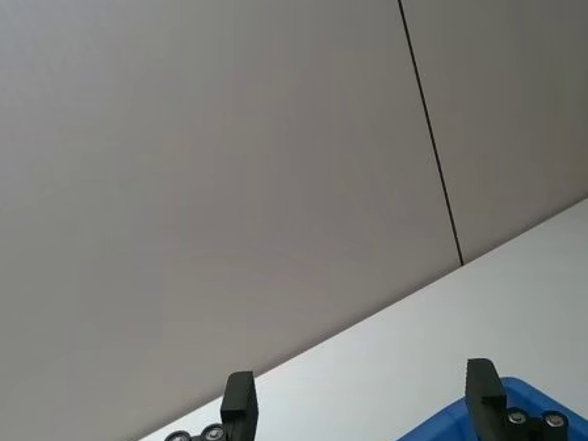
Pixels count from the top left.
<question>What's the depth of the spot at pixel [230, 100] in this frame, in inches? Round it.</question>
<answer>19 inches</answer>
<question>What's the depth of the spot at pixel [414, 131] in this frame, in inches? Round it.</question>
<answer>23 inches</answer>
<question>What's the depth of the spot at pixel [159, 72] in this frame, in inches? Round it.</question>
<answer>18 inches</answer>
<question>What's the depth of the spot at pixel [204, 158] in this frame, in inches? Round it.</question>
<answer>19 inches</answer>
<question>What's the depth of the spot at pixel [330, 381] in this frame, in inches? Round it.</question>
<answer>20 inches</answer>
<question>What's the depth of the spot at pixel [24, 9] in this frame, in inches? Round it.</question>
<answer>17 inches</answer>
